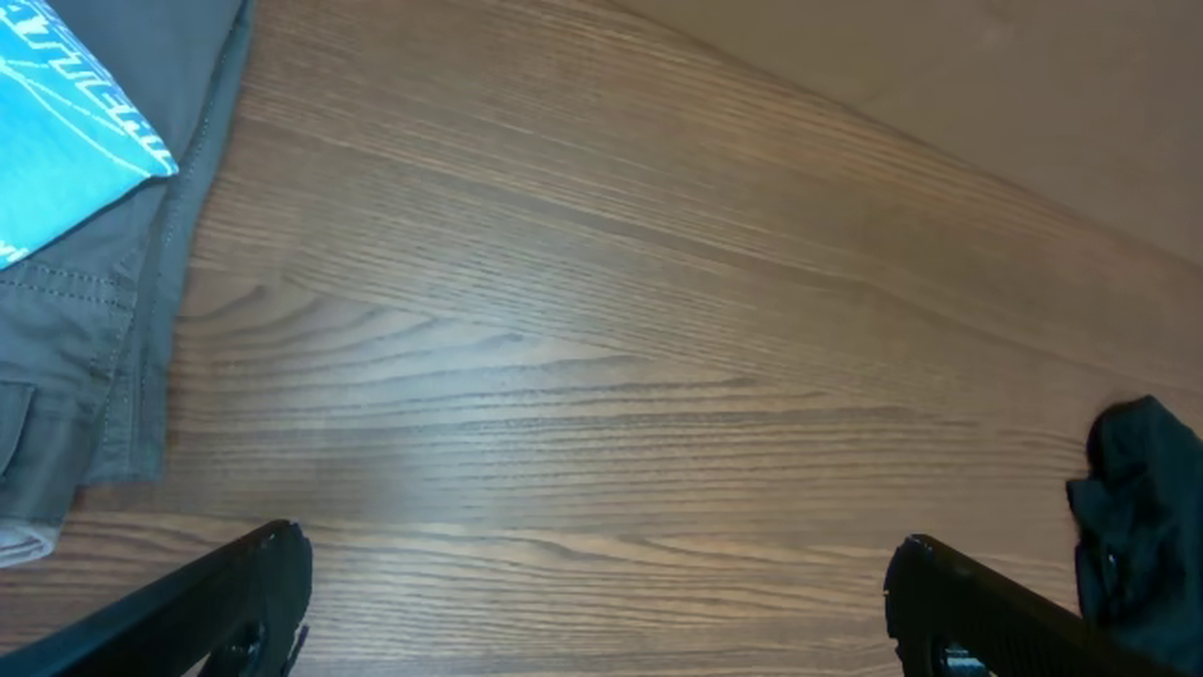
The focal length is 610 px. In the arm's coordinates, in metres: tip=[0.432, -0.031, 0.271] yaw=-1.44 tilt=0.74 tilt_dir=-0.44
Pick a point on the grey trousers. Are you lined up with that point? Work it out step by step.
Grey trousers: at (89, 294)
Where the gripper would land, going straight down: (384, 462)
Gap right in the picture ≈ -0.121 m
Gap up in the picture ≈ 0.069 m
Picture right, in the arm's axes = (cos(yaw), sin(yaw)) = (cos(-1.44), sin(-1.44)) = (0.130, -0.991)
Picture up, in the arm's axes = (-sin(yaw), cos(yaw)) = (0.991, 0.130)
Move = gap right · picture right + gap up · picture up = -0.121 · (0.130, -0.991) + 0.069 · (0.991, 0.130) = (0.053, 0.129) m
New position = tip + move = (0.432, -0.031) + (0.053, 0.129) = (0.485, 0.098) m
Distance to move = √(0.053² + 0.129²) = 0.139 m
Lined up (within 0.02 m)? 0.139 ≥ 0.02, so no
